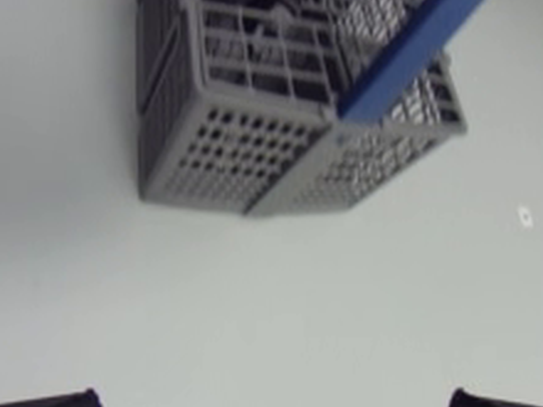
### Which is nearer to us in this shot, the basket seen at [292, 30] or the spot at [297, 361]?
It looks like the basket seen at [292, 30] is nearer.

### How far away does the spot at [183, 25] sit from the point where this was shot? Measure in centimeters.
24.4 centimeters, roughly.

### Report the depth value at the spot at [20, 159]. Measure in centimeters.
The depth is 30.0 centimeters.

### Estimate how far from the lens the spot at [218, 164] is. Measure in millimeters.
Close to 282 millimeters.

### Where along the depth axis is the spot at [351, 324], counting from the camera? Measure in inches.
About 13.6 inches.

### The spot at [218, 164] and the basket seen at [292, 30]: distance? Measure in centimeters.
Roughly 7.6 centimeters.

